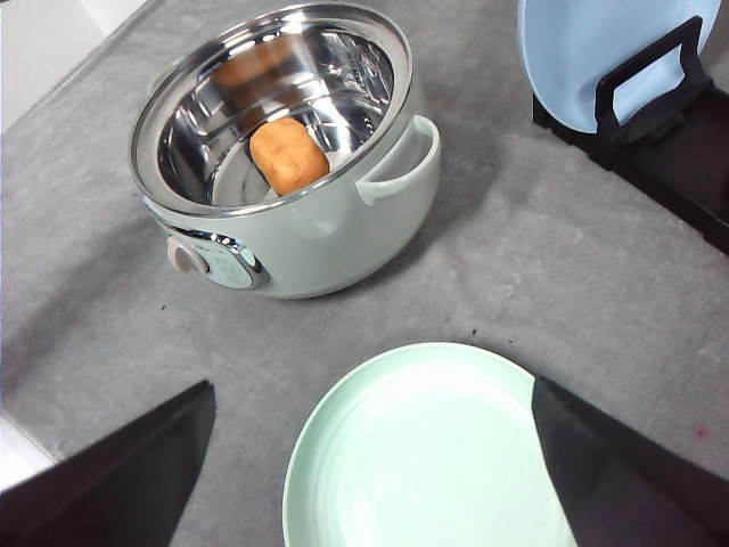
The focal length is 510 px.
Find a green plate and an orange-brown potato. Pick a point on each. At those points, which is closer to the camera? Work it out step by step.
Green plate: pixel (418, 452), depth ≈ 35.6 cm
Orange-brown potato: pixel (287, 154), depth ≈ 42.4 cm
Compare the depths: 35.6 < 42.4
Closer: green plate
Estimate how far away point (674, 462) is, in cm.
8.6
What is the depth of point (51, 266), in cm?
57.7
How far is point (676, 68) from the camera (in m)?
0.445
